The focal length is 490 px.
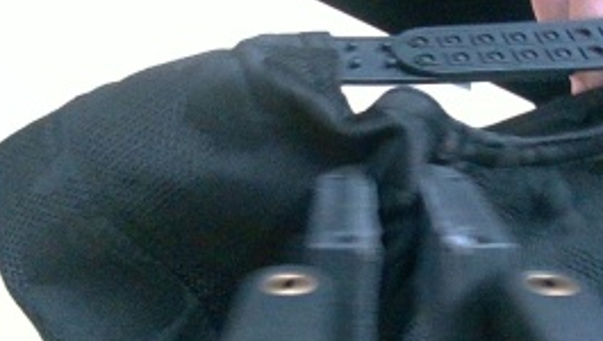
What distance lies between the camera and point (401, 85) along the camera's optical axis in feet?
0.401

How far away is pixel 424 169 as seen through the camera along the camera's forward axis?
0.106 meters

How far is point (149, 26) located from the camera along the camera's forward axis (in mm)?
432

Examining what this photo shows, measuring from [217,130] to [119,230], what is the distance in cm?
3.2

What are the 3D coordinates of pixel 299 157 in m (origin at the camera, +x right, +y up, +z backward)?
(0.000, 0.003, -0.115)

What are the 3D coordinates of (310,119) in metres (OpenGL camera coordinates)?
(0.002, 0.012, -0.113)

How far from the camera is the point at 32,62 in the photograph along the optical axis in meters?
0.374

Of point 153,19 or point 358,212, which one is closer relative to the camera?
point 358,212

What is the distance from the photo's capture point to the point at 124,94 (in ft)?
0.408

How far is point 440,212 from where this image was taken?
8.9cm

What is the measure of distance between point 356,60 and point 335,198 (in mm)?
46

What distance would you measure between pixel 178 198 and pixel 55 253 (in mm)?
33

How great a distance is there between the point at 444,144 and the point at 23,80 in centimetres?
33.6

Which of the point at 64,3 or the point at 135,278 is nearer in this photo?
the point at 135,278

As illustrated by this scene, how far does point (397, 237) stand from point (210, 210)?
42 millimetres

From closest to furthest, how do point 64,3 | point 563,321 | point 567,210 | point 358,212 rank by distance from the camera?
point 563,321
point 358,212
point 567,210
point 64,3

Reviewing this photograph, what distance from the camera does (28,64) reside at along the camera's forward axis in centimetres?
37.1

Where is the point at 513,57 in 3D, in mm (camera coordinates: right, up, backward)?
(54, 29, -122)

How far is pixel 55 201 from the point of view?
11.7 cm

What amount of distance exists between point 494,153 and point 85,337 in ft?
0.348

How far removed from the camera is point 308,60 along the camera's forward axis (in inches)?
4.80

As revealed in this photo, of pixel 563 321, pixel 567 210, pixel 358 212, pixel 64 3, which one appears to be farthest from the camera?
pixel 64 3

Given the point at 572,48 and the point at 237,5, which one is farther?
the point at 237,5
